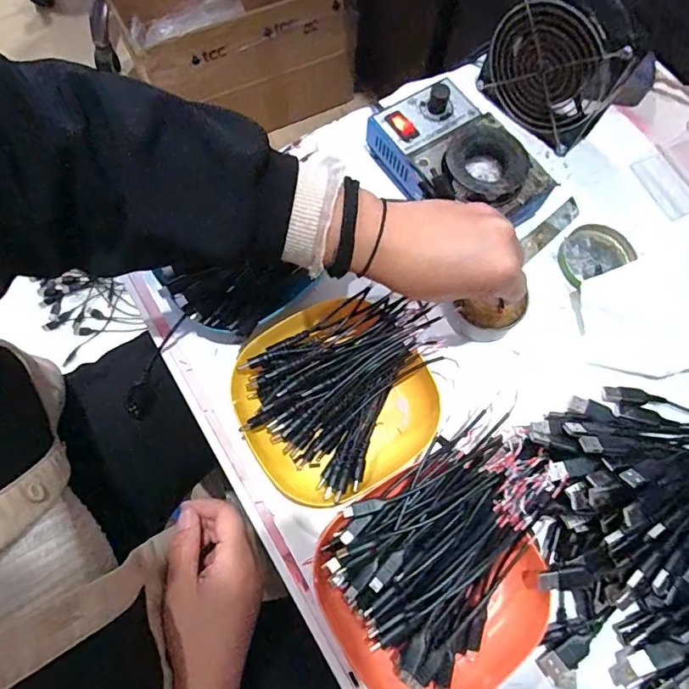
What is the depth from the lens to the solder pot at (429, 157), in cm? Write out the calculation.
Edges: (387, 106), (520, 225)
Actual span parallel to the image plane ≈ 15.9 cm
Span in pixels = √((520 − 387)² + (225 − 106)²) = 178 px
Focal length ≈ 480 px
Depth = focal length × actual span ÷ span in pixels = 480 × 15.9 ÷ 178 = 42.9 cm
